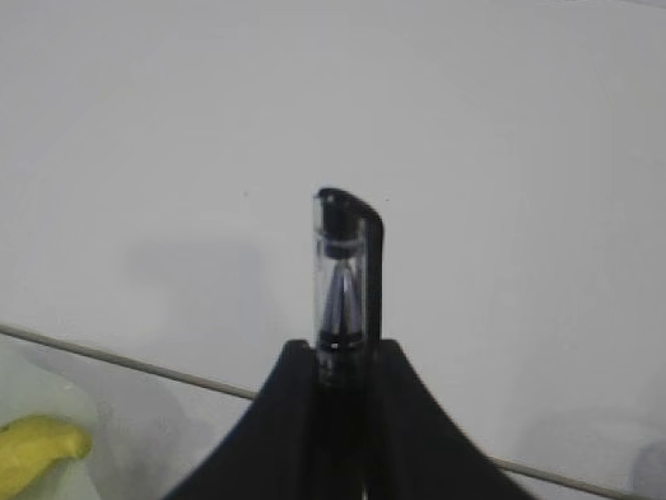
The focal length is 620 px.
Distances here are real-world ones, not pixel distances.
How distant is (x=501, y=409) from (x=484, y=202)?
18.3cm

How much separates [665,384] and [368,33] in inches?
17.68

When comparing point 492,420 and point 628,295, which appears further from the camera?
point 628,295

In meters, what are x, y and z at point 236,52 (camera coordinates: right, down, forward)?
(-0.100, -0.204, 0.642)

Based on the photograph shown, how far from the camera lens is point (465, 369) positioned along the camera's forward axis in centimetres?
42.8

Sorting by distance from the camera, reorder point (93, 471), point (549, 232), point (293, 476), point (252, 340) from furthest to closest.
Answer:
1. point (549, 232)
2. point (252, 340)
3. point (93, 471)
4. point (293, 476)

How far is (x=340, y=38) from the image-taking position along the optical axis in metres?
0.663

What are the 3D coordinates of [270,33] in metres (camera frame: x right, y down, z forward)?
(-0.067, -0.232, 0.665)

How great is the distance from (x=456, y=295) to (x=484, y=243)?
58 mm

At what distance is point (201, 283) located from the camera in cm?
46.4

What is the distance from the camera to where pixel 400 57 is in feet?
2.121

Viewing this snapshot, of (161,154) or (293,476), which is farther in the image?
(161,154)

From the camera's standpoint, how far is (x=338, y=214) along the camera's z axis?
0.100 m

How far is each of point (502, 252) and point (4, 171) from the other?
1.357 feet

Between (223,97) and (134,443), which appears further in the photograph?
(223,97)

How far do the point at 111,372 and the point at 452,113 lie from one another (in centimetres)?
37.9

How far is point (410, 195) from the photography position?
1.730ft

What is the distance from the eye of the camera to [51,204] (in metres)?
0.506

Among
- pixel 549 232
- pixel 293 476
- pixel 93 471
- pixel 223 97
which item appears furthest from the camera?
pixel 223 97

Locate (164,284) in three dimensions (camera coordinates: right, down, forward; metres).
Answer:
(-0.123, 0.025, 0.462)

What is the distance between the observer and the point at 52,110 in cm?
57.7

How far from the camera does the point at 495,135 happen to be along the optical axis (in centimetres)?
57.7

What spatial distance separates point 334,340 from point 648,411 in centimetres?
38.0
